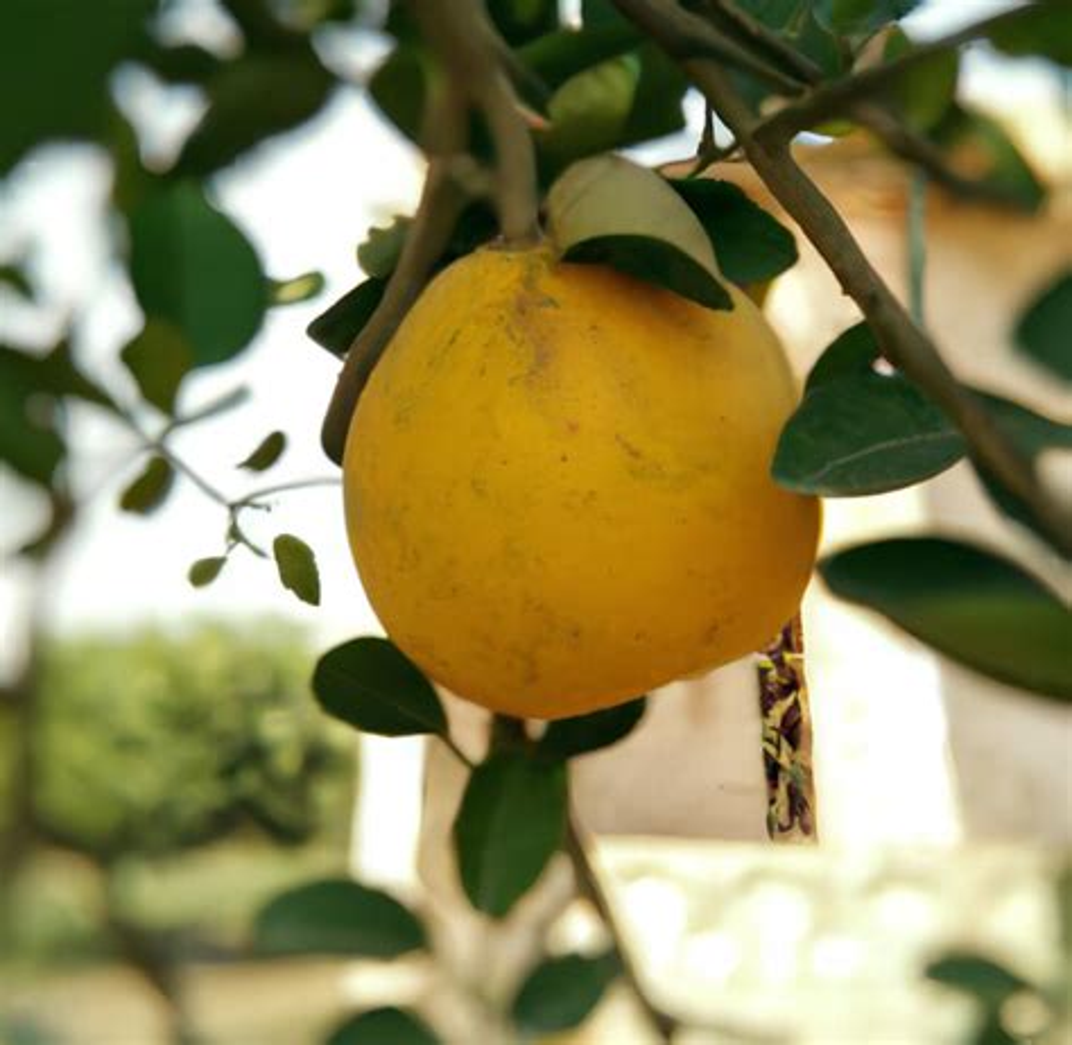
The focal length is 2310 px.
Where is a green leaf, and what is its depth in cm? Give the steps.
Position in the image: (862, 428)
Opposite edges: (783, 428), (960, 433)
Span in pixels = √((960 − 783)² + (433 − 428)²) = 177 px
Actual span ≈ 3.7 cm
Depth = focal length × actual span ÷ span in pixels = 2310 × 3.7 ÷ 177 = 48.3 cm
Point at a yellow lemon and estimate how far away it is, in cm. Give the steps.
Position in the image: (575, 485)
Opposite edges: (372, 381), (797, 602)
Span in pixels = √((797 − 372)² + (602 − 381)²) = 479 px
Actual span ≈ 10.8 cm
Depth = focal length × actual span ÷ span in pixels = 2310 × 10.8 ÷ 479 = 52.1 cm
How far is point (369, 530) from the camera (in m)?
0.541
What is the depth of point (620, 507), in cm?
51.0
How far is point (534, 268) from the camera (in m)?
0.536
